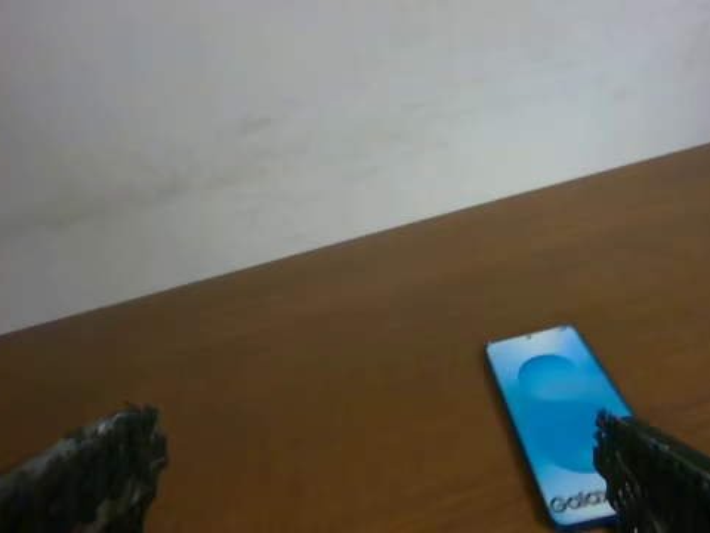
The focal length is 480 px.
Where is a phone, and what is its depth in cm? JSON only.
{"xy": [558, 390], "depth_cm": 34.3}
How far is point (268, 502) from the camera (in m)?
0.326
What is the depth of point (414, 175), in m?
0.612
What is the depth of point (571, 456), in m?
0.296
